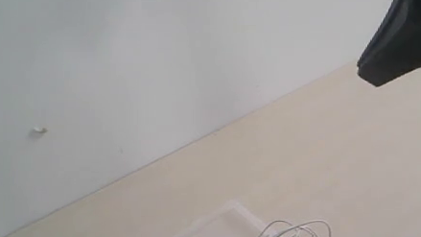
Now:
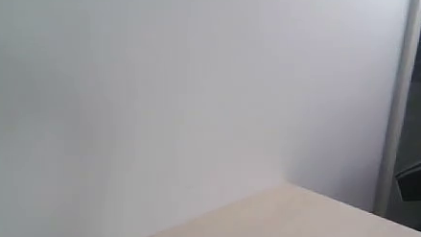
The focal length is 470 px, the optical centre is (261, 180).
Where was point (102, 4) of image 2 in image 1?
out of view
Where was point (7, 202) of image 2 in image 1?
[168, 54]
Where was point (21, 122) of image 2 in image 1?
out of view
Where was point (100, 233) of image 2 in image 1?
[261, 82]
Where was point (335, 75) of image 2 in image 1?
out of view
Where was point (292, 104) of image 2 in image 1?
out of view
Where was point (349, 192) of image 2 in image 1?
out of view
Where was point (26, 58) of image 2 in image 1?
out of view
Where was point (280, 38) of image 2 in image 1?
out of view
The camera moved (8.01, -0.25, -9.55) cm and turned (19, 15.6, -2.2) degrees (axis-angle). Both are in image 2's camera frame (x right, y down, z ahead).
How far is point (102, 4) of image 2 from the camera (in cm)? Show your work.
Match in image 1: out of view, so can't triangulate
Depth by eye ≈ 72.7 cm
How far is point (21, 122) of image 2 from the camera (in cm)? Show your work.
Match in image 1: out of view, so can't triangulate
Depth by eye ≈ 69.1 cm
